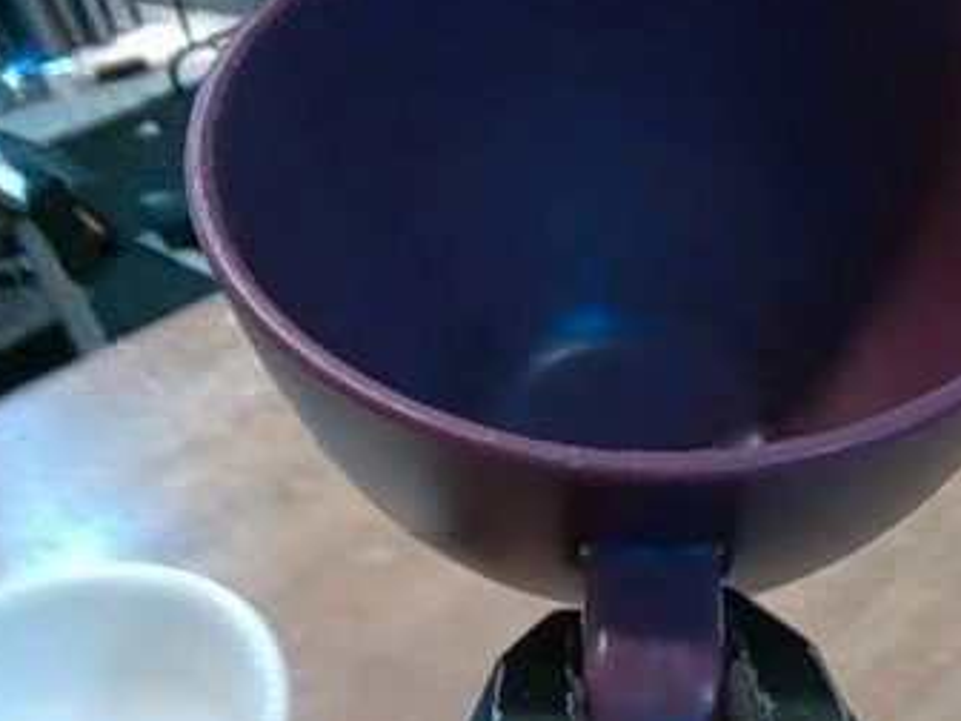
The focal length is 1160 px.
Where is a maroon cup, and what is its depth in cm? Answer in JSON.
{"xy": [653, 221], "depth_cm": 15.8}
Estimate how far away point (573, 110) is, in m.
0.147
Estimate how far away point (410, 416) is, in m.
0.087
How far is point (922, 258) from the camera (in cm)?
12.9
